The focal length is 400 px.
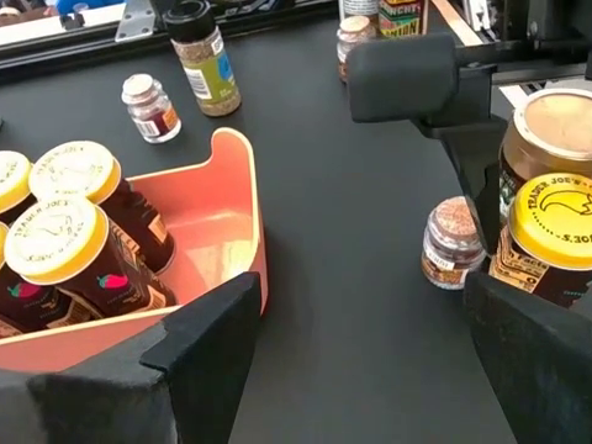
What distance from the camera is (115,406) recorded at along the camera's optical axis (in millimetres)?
48

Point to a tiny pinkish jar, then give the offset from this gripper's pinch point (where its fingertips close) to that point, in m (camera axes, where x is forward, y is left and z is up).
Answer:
(452, 241), offset (0.128, -0.077, 0.009)

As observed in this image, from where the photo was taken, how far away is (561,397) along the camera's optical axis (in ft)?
0.214

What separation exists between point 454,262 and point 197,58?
299 millimetres

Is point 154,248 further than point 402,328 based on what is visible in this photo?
Yes

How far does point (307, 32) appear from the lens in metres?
0.517

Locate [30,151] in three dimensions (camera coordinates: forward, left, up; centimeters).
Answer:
(45.6, 28.9, 7.7)

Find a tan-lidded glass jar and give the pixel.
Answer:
(563,123)

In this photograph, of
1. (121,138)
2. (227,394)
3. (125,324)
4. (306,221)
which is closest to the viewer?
(227,394)

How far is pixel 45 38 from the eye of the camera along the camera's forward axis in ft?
1.955

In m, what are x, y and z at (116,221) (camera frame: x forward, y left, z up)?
(0.268, 0.116, 0.000)

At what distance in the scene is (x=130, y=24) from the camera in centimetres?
56.0

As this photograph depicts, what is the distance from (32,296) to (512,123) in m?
0.289

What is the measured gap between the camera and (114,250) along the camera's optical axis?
0.229m

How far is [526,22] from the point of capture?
14.4 centimetres

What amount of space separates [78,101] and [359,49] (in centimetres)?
46.5

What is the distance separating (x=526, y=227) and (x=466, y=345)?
108mm

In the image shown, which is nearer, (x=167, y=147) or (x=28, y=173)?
(x=28, y=173)

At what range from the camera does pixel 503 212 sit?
9.05 inches
